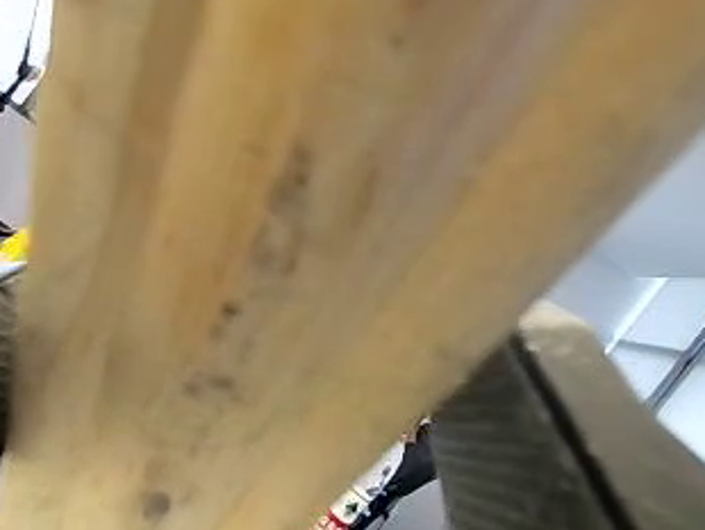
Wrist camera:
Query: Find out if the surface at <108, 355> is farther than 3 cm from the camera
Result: Yep
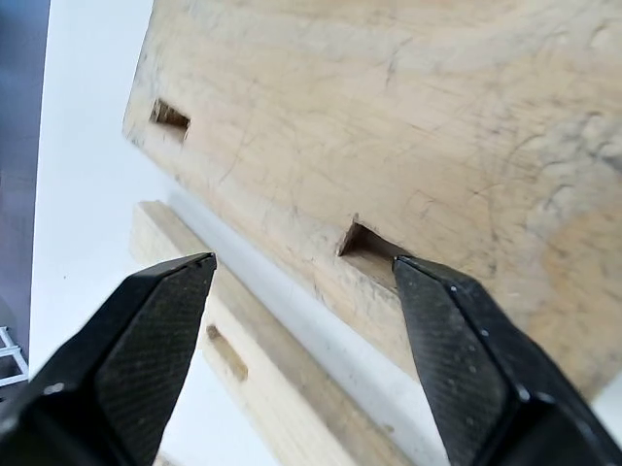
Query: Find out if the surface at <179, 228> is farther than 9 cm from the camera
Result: Yep
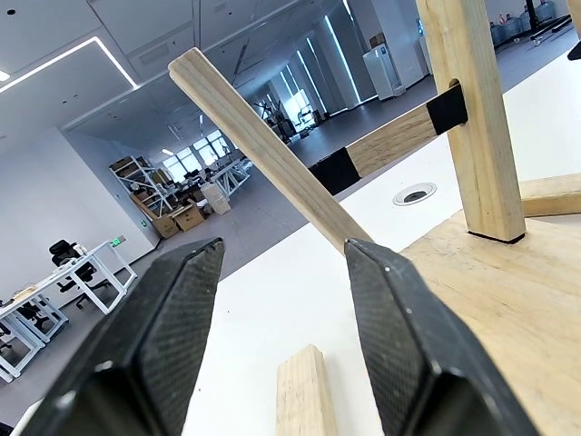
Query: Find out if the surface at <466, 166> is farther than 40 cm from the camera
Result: Nope
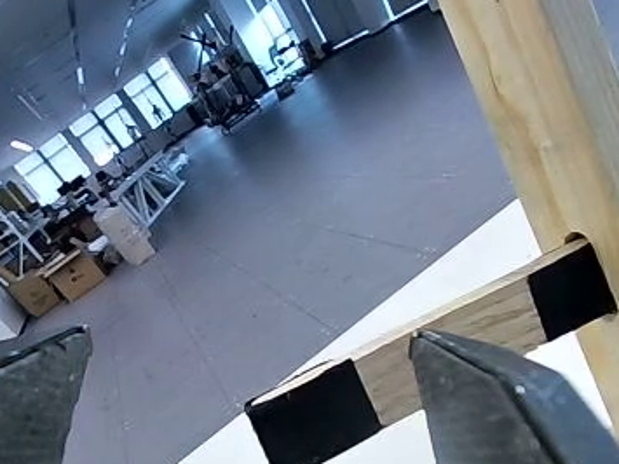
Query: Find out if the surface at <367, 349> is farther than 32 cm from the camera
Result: Nope
